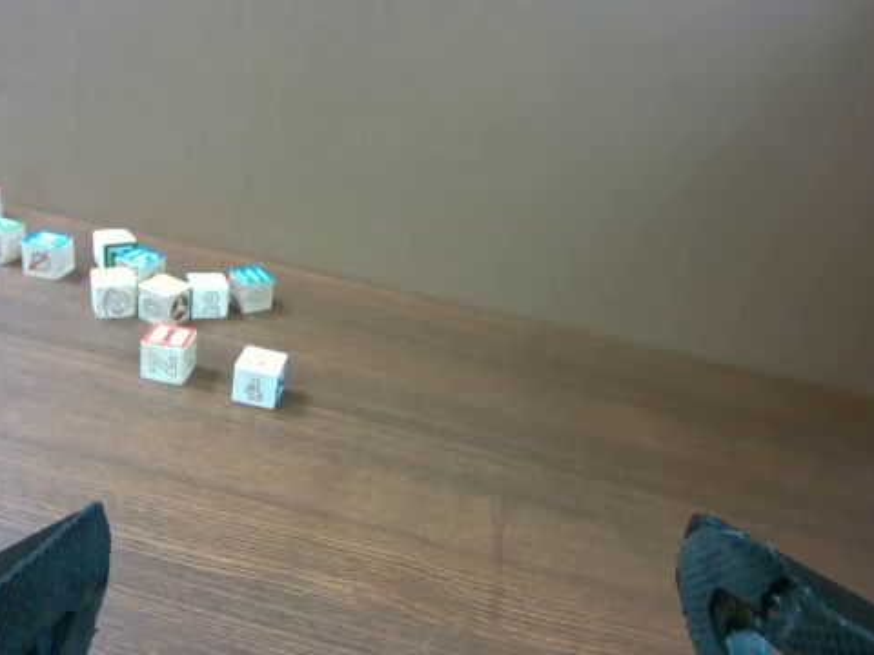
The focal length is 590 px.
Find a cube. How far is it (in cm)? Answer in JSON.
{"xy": [261, 366], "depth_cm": 39.8}
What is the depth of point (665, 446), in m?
0.47
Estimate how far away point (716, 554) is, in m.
0.08
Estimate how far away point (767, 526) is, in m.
0.40
